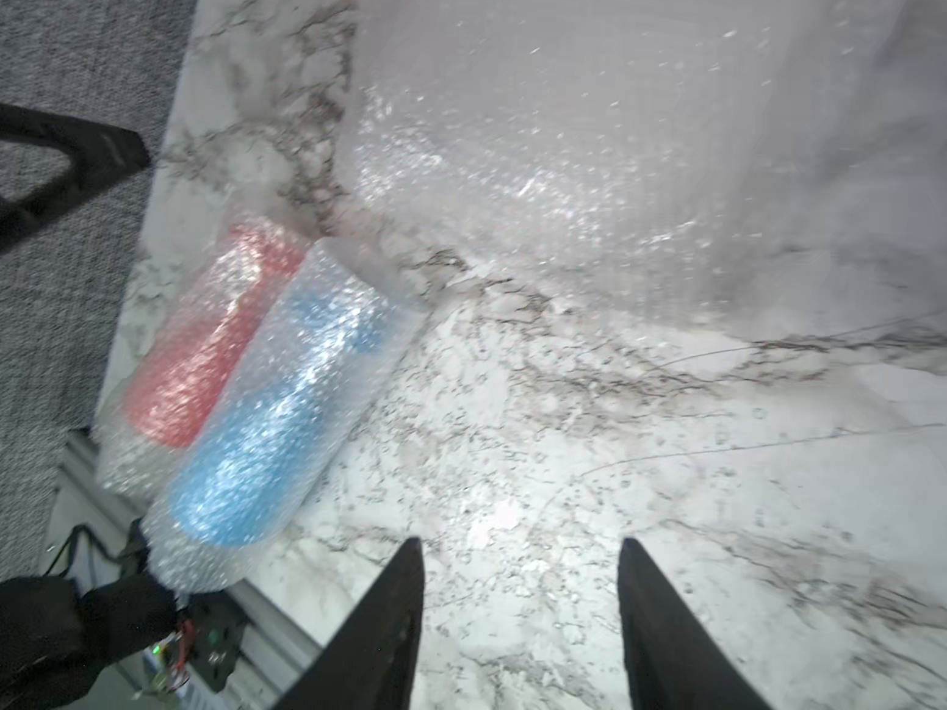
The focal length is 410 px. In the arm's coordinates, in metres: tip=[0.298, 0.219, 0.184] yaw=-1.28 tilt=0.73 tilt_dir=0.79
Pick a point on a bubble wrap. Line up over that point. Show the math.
Bubble wrap: at (339, 327)
Spot straight below the gripper: (634, 467)
Error right in the image ≈ -0.180 m
Error up in the image ≈ 0.081 m
Image right, in the arm's axes = (cos(yaw), sin(yaw)) = (cos(-1.28), sin(-1.28)) = (0.287, -0.958)
Image up, in the arm's axes = (-sin(yaw), cos(yaw)) = (0.958, 0.287)
Move = error right * image right + error up * image up = -0.180 * (0.287, -0.958) + 0.081 * (0.958, 0.287) = (0.026, 0.196) m
Goal = tip + move = (0.298, 0.219) + (0.026, 0.196) = (0.324, 0.415) m
Length of the move = sqrt(0.026^2 + 0.196^2) = 0.198 m
Already lined up (within 0.02 m)? 0.198 >= 0.02, so no
